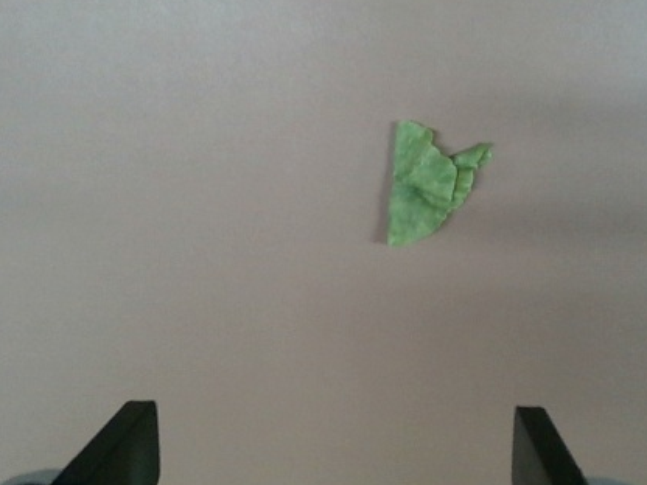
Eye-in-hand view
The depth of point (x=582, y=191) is 554 mm.
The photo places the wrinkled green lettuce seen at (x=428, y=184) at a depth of 560 mm.
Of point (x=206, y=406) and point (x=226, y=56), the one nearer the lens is point (x=226, y=56).
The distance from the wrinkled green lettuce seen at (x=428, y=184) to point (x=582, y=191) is 148 mm.
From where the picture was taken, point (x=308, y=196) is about 580 mm away.
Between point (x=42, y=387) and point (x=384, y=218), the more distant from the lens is point (x=42, y=387).
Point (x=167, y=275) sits 619 mm from the camera.
